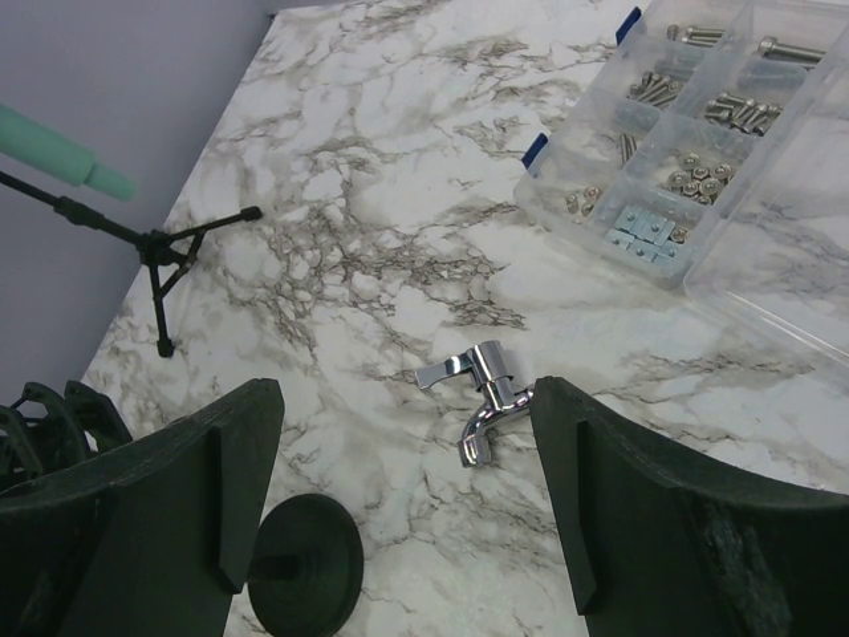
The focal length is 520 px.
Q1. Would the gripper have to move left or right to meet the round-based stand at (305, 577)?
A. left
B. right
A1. A. left

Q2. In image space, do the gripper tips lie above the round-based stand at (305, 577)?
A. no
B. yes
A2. B. yes

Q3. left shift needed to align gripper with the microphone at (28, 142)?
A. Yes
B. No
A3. A. Yes

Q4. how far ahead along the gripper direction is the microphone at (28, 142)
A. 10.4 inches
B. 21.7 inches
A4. A. 10.4 inches

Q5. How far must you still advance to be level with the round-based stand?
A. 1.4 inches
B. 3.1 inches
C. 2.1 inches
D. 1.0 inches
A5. D. 1.0 inches

